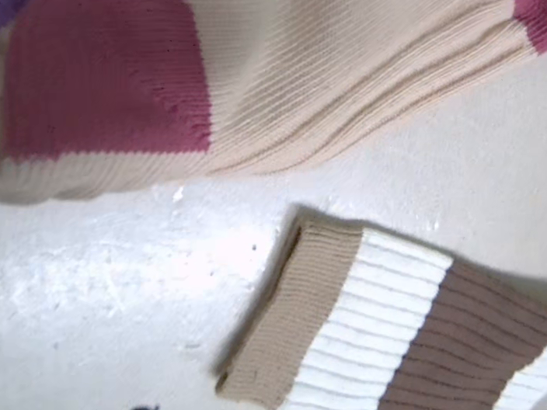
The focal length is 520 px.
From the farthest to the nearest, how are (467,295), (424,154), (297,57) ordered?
(467,295), (424,154), (297,57)

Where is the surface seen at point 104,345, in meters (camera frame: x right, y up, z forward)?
(-0.049, -0.039, 0.176)

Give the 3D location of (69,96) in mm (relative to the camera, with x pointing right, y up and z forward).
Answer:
(-42, 22, 119)

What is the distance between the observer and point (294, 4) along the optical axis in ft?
0.486

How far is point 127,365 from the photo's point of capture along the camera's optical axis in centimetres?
18.0

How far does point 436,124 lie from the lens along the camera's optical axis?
17.5 centimetres

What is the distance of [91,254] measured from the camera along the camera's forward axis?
16.4cm

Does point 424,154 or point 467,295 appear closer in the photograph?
point 424,154

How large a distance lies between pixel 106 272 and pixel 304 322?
0.221ft

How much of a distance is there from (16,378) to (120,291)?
0.036 meters

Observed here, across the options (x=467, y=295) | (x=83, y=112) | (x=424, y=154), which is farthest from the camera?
(x=467, y=295)

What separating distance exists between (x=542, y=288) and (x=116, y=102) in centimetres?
18.9

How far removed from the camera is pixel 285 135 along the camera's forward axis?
158 mm

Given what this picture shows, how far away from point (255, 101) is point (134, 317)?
0.074m

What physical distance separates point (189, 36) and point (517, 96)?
0.121 metres

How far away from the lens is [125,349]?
7.01 inches

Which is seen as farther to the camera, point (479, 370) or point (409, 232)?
point (479, 370)

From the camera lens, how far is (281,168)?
0.163 m

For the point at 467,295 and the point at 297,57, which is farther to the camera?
the point at 467,295

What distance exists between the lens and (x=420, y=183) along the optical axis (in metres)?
0.182

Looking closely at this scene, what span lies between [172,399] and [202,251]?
0.167ft

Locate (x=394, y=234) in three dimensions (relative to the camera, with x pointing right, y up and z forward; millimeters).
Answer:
(44, -10, 188)

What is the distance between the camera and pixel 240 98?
0.144 metres
